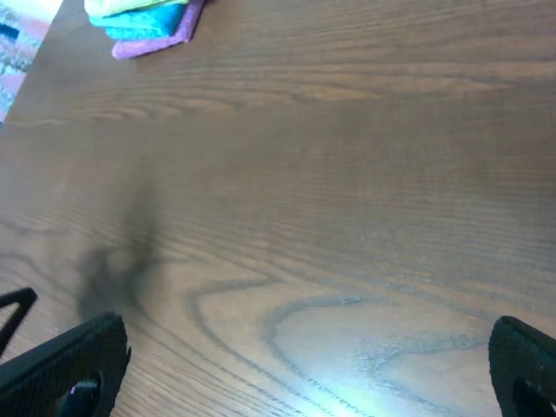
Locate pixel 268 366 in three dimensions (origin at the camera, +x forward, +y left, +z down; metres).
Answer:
(0.310, 0.008, 0.130)

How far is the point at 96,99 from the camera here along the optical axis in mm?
636

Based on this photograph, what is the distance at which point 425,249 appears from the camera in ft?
0.885

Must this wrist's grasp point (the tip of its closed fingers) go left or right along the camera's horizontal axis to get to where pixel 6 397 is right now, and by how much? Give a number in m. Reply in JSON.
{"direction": "left", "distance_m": 0.049}

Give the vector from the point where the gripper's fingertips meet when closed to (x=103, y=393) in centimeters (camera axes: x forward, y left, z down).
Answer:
(-0.6, 4.6, 0.8)

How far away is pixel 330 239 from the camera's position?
0.316 metres

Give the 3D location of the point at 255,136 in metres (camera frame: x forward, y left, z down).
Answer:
(0.405, 0.023, -0.077)

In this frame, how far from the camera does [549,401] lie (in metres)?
0.069

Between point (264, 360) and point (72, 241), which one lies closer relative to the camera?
point (264, 360)

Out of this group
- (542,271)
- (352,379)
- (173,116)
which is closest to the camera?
(542,271)

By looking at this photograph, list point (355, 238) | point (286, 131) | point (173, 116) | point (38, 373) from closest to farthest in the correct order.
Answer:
point (38, 373) → point (355, 238) → point (286, 131) → point (173, 116)

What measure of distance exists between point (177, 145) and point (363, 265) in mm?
290

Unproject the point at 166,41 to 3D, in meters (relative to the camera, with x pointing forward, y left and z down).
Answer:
(0.546, 0.159, -0.240)

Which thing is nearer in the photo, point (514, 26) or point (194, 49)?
point (514, 26)

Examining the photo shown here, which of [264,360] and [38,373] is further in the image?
[264,360]

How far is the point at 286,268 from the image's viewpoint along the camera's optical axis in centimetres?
33.1

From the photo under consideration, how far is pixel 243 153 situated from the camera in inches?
15.97

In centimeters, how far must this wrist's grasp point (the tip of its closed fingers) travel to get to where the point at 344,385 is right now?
20.5

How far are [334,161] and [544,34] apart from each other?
7.48 inches

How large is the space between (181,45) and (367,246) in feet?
1.388

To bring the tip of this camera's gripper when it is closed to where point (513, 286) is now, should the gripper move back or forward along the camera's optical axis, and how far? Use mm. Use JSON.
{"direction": "forward", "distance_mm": 137}

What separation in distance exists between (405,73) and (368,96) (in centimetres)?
3.8

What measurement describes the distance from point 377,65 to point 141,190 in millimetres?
317

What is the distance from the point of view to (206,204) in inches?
16.16

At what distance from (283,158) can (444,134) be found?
15.2 cm

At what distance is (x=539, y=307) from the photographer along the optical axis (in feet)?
0.724

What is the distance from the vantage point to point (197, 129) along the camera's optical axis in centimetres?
46.2
